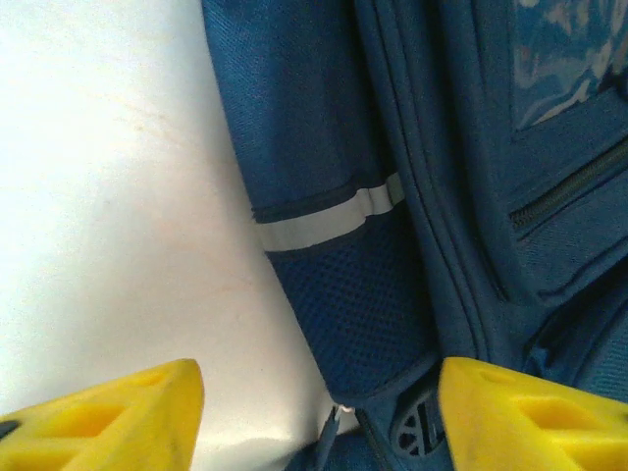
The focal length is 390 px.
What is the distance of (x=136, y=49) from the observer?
0.424 feet

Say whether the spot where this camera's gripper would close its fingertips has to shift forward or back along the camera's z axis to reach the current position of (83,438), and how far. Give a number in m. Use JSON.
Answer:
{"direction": "back", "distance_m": 0.033}

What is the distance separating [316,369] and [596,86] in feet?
0.54

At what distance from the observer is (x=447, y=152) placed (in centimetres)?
12.8

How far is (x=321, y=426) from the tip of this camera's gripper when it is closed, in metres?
0.10

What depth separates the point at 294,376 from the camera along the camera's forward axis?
0.17 meters

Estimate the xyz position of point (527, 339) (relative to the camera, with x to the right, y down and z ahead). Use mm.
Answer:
(90, 45, 162)

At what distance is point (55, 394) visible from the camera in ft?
0.42

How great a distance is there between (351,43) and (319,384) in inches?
5.53

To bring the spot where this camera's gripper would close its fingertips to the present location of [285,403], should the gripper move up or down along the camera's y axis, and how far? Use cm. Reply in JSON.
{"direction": "down", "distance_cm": 4.0}

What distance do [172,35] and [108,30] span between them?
0.02 meters

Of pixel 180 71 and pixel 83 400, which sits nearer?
pixel 83 400

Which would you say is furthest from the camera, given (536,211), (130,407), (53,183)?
(536,211)

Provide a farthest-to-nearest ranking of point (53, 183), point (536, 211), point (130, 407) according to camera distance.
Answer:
point (536, 211), point (53, 183), point (130, 407)

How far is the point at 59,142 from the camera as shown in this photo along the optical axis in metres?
0.12

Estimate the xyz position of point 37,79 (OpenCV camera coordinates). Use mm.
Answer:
(-85, -47, 118)

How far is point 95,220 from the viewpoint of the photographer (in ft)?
0.42

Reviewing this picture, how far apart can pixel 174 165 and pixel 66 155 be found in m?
0.03

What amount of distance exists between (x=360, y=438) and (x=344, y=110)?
14.7 centimetres

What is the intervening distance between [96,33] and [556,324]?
0.676 feet

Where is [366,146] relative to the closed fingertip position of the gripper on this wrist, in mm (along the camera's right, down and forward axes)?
(16, -64, 35)

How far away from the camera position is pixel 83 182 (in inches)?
4.96

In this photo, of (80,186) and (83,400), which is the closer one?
(83,400)

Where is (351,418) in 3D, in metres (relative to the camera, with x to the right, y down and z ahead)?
(0.017, 0.088, 0.182)

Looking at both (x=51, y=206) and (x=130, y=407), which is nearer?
(x=130, y=407)

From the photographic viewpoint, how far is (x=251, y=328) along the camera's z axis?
6.23 inches

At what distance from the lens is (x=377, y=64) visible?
0.380ft
